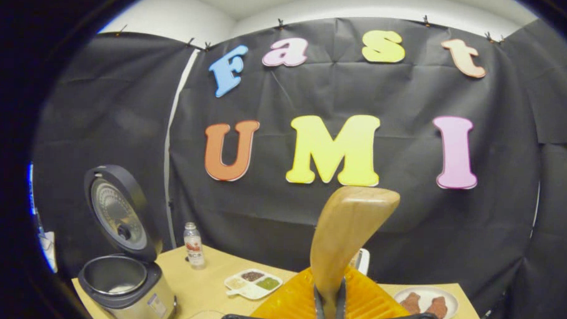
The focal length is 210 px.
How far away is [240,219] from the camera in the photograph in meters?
0.842

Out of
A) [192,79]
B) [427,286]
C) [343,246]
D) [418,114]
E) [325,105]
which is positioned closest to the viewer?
[343,246]

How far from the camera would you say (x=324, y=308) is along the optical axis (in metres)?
0.078

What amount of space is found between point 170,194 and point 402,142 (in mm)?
1198

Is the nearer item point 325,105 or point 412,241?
point 412,241

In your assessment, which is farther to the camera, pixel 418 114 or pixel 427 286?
pixel 418 114

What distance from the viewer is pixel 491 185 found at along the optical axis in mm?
423

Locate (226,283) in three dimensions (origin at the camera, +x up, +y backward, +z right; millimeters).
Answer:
(-433, -513, -210)

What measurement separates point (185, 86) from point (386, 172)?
1.315m

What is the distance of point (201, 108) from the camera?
3.516 ft

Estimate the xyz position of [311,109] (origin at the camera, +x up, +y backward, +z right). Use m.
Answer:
(0.245, -0.826, 0.108)

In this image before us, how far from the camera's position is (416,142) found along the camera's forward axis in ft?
1.977

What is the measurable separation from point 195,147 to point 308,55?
2.566ft

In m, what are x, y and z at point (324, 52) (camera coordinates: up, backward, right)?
(0.616, -0.864, 0.168)

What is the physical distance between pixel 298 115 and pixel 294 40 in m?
0.553

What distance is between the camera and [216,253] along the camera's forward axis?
0.785m

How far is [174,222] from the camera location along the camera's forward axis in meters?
1.021

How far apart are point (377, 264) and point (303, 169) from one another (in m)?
0.502

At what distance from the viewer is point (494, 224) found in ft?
1.251

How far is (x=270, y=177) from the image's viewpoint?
0.819 m

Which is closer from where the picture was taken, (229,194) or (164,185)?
(229,194)

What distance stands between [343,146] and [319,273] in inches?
26.96

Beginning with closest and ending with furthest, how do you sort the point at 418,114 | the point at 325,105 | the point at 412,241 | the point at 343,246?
the point at 343,246, the point at 412,241, the point at 418,114, the point at 325,105
